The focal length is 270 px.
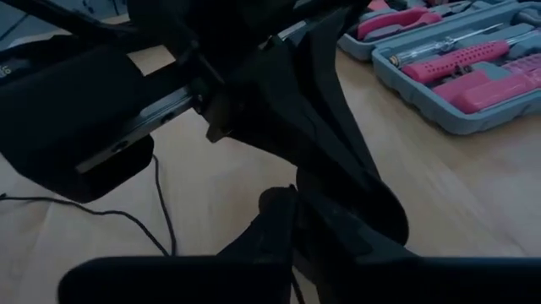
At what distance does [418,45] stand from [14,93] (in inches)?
12.10

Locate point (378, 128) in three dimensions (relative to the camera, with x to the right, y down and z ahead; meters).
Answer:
(0.089, -0.021, 0.231)

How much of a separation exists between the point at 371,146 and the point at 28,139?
20.6 cm

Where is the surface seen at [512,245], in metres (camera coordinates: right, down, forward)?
(0.137, 0.053, 0.156)

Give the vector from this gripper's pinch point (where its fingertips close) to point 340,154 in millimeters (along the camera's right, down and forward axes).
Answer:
(18, -18, 9)

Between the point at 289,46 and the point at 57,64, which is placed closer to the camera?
the point at 57,64

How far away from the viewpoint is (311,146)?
11.6 cm

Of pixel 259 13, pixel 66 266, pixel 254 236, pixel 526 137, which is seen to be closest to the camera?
pixel 254 236

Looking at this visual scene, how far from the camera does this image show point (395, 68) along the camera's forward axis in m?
0.243

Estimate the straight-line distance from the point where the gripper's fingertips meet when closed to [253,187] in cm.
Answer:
10.2

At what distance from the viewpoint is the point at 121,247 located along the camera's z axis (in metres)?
0.188

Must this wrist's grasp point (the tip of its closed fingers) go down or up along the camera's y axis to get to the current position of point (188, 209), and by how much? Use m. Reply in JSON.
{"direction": "down", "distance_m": 0.023}

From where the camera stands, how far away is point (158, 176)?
0.227 m

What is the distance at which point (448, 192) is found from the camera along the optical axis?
18.4cm

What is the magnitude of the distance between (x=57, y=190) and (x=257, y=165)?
148 mm

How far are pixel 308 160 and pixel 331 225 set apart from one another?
0.168 ft

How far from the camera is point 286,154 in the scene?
12.9 cm

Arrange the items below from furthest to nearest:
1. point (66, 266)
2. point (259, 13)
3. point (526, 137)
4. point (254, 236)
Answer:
1. point (526, 137)
2. point (66, 266)
3. point (259, 13)
4. point (254, 236)

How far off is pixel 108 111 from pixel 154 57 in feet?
1.142

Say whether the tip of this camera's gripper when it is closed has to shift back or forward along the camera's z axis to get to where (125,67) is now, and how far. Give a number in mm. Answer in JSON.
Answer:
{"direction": "back", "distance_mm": 31}

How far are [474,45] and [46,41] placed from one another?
0.514 meters

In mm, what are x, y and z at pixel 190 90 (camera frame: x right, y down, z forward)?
(-32, -25, 109)

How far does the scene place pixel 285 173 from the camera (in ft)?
0.698

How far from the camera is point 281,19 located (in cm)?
11.8

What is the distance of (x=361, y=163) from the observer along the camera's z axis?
12.2cm

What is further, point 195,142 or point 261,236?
point 195,142

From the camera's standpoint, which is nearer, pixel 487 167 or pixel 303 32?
pixel 303 32
